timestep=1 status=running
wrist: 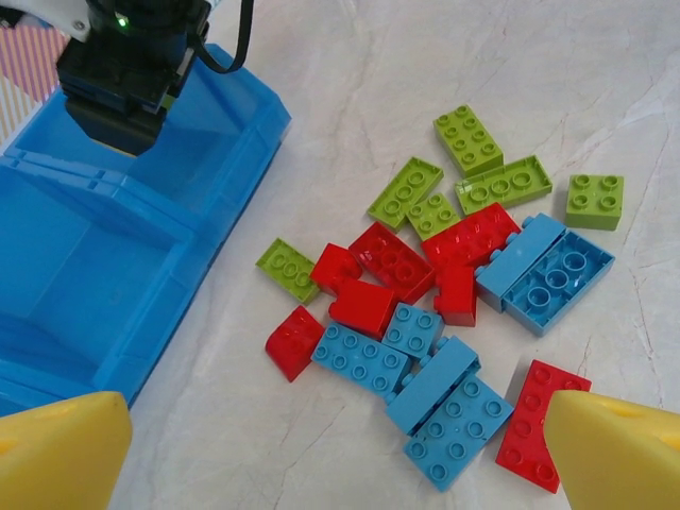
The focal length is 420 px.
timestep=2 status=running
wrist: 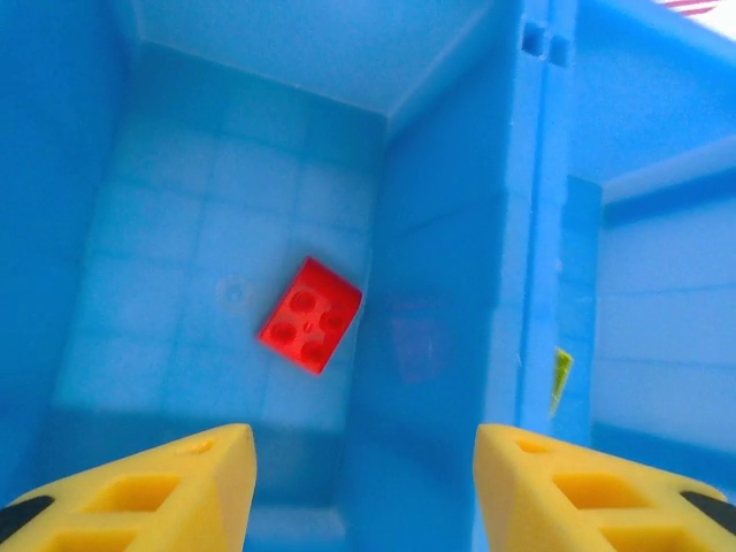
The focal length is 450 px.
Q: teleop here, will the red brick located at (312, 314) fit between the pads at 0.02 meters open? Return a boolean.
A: false
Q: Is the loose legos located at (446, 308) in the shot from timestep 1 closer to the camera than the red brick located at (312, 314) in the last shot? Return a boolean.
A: false
